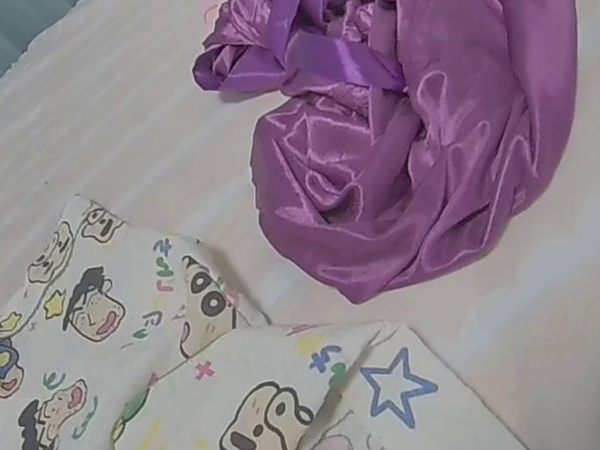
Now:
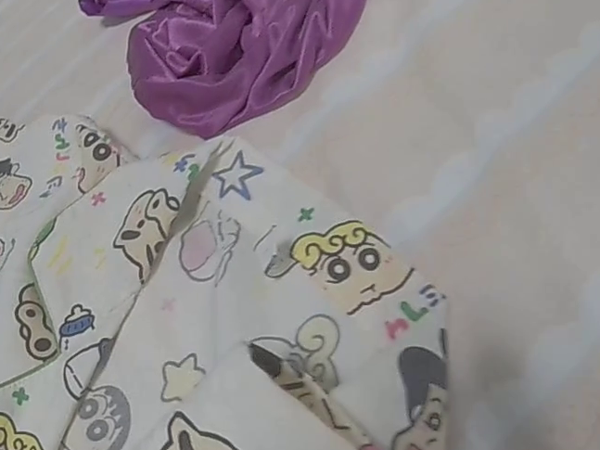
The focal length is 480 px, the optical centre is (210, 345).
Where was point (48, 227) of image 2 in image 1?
[139, 399]
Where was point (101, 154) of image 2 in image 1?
[212, 307]
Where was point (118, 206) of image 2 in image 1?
[229, 389]
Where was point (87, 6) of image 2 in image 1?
[203, 78]
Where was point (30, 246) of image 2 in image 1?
[114, 420]
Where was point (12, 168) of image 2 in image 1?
[104, 283]
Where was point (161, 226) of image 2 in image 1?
[285, 443]
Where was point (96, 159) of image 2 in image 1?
[206, 313]
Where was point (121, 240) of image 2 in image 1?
[229, 444]
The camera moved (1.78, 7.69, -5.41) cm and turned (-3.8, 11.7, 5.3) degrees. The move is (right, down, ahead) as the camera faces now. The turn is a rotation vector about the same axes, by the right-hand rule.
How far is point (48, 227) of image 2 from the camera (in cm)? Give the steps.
Match in image 1: (139, 399)
Lens distortion: too large to triangulate
Depth by eye ≈ 24.4 cm
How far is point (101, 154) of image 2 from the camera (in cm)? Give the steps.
Match in image 1: (212, 307)
Lens distortion: too large to triangulate
Depth by eye ≈ 24.8 cm
